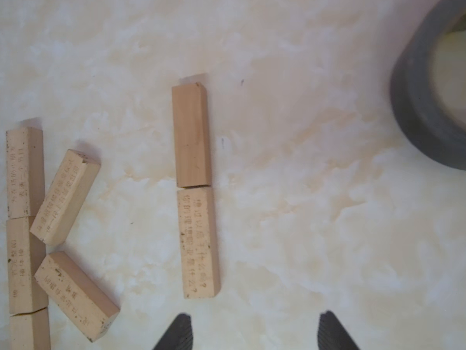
Q1. how long is the thing, the small pale wooden block seen at (78, 296)
Answer in mm. Format: JSON
A1. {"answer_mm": 77}

